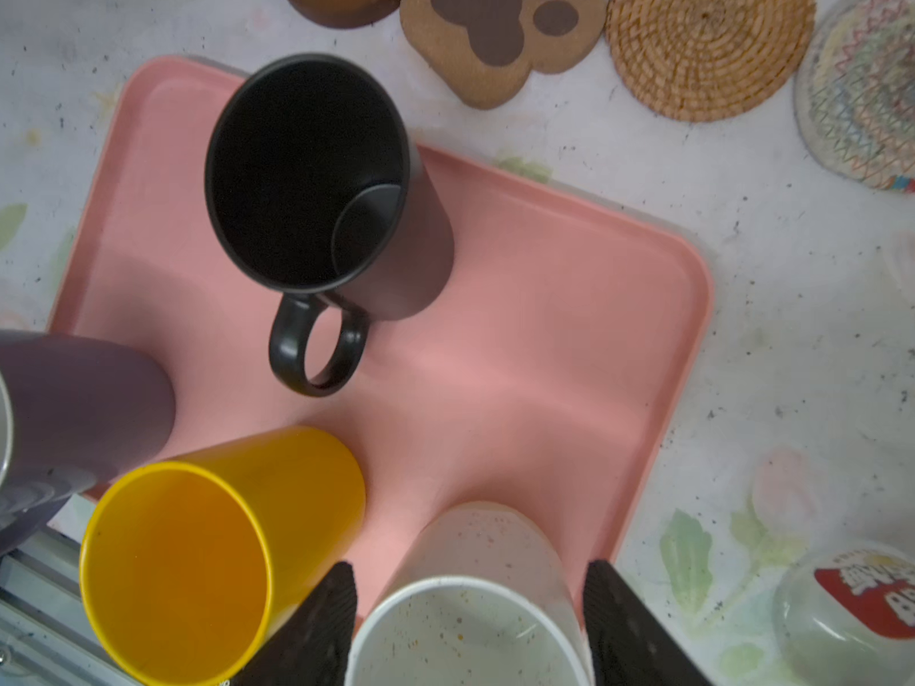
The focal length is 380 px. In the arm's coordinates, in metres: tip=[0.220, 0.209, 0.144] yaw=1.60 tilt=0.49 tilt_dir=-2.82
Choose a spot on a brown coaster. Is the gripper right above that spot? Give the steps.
Brown coaster: at (703, 55)
Spot straight below the gripper: (500, 455)
Gap right in the image ≈ 0.113 m
Gap up in the image ≈ 0.208 m
Image right, in the arm's axes = (cos(yaw), sin(yaw)) = (cos(1.60), sin(1.60)) = (-0.029, 1.000)
Image up, in the arm's axes = (-sin(yaw), cos(yaw)) = (-1.000, -0.029)
Move = gap right · image right + gap up · image up = 0.113 · (-0.029, 1.000) + 0.208 · (-1.000, -0.029) = (-0.211, 0.107) m
Goal = tip + move = (0.220, 0.209) + (-0.211, 0.107) = (0.009, 0.316) m
Distance to move = √((-0.211)² + 0.107²) = 0.237 m
Lined up (within 0.02 m)? 0.237 ≥ 0.02, so no
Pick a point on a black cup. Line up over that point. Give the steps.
Black cup: at (329, 220)
Spot straight below the gripper: (500, 455)
Gap right in the image ≈ -0.097 m
Gap up in the image ≈ 0.129 m
Image right, in the arm's axes = (cos(yaw), sin(yaw)) = (cos(1.60), sin(1.60)) = (-0.029, 1.000)
Image up, in the arm's axes = (-sin(yaw), cos(yaw)) = (-1.000, -0.029)
Move = gap right · image right + gap up · image up = -0.097 · (-0.029, 1.000) + 0.129 · (-1.000, -0.029) = (-0.126, -0.101) m
Goal = tip + move = (0.220, 0.209) + (-0.126, -0.101) = (0.094, 0.108) m
Distance to move = √((-0.126)² + (-0.101)²) = 0.161 m
Lined up before the move (within 0.02 m)? 0.161 ≥ 0.02, so no
